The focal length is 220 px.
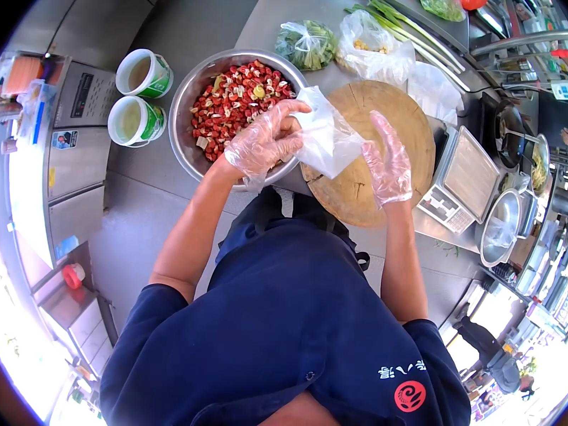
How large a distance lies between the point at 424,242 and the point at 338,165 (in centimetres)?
139.0

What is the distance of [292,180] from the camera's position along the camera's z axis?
2.486 ft

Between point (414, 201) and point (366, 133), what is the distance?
0.260 meters

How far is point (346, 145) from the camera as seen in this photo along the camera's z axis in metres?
0.381

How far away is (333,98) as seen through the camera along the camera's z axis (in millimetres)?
500

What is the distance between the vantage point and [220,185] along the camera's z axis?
306 millimetres

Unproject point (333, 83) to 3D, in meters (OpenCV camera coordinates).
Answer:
(0.166, -0.448, 0.647)

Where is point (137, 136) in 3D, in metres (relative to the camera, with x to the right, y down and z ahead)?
(-0.839, -0.423, 0.984)

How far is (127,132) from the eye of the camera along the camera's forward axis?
108.1cm

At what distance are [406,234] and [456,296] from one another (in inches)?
91.82

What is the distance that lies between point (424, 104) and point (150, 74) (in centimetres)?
135.4

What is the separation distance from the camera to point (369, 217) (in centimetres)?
59.9

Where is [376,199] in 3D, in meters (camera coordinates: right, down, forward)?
(0.142, -0.021, 0.314)

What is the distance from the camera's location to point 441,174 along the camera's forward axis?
0.572 metres

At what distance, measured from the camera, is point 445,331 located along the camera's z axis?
6.049ft

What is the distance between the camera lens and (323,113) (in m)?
0.330
